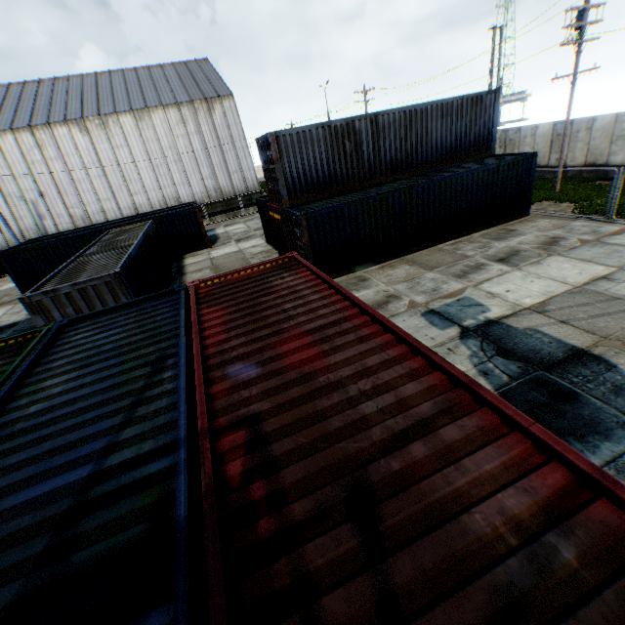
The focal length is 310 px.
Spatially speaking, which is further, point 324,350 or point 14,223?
point 14,223

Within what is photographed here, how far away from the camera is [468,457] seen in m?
2.37

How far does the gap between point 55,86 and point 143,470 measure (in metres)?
48.7

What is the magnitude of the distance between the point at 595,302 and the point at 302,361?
931cm

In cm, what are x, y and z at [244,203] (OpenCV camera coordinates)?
(-764, -1225, 3516)

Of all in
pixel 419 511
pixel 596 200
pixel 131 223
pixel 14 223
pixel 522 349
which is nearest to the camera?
pixel 419 511

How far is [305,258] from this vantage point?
13.2 metres

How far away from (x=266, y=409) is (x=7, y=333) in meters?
18.7

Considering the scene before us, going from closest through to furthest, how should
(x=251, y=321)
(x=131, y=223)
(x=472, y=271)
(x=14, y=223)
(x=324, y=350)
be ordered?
1. (x=324, y=350)
2. (x=251, y=321)
3. (x=472, y=271)
4. (x=131, y=223)
5. (x=14, y=223)

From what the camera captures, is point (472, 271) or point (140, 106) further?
point (140, 106)

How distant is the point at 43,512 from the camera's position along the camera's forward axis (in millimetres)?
2637

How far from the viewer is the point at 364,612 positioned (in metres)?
1.72

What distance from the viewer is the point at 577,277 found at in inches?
391

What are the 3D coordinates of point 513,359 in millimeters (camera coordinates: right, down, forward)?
(4671, 1102, 7273)

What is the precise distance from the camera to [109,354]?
194 inches

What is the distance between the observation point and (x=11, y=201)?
28812 millimetres

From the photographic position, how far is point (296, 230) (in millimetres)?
13000

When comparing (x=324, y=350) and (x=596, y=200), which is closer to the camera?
(x=324, y=350)

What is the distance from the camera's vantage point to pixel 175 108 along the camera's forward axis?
31.5 m

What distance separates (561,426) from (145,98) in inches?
1651

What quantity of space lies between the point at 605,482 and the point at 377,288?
10213 millimetres

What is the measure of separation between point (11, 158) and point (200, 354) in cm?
3813

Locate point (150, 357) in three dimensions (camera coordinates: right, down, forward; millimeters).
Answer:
(-2376, 668, 4594)
